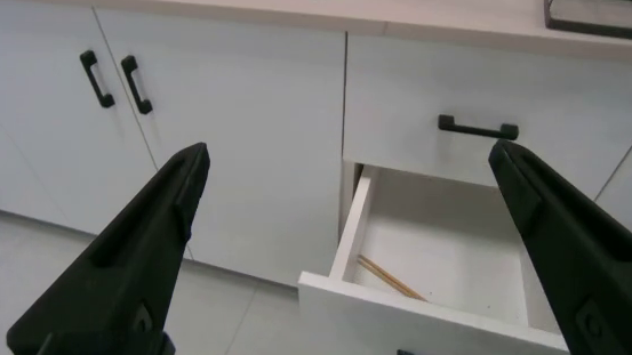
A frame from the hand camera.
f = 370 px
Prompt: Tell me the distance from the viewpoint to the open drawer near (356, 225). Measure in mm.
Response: 558 mm

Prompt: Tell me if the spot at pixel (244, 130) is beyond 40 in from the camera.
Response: nope

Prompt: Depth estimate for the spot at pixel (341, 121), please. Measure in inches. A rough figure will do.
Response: 22 in

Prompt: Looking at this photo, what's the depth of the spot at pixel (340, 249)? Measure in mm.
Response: 529 mm

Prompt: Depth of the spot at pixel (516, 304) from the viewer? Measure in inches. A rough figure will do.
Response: 24 in

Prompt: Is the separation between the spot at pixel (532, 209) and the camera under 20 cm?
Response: yep

